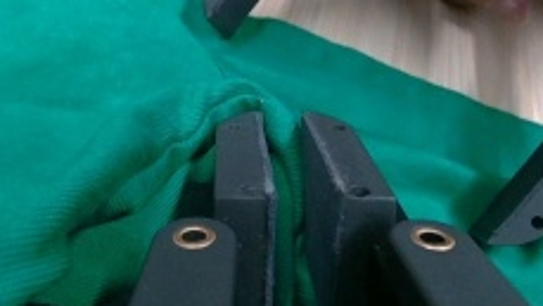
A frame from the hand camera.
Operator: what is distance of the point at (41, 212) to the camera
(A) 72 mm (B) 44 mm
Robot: A
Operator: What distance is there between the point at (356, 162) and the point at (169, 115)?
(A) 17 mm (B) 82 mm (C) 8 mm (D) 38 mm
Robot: D
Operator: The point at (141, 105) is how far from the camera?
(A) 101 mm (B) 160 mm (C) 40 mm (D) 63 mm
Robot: A
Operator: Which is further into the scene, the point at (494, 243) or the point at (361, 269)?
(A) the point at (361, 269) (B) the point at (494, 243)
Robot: B
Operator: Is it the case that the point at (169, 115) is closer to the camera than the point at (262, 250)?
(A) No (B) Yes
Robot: A
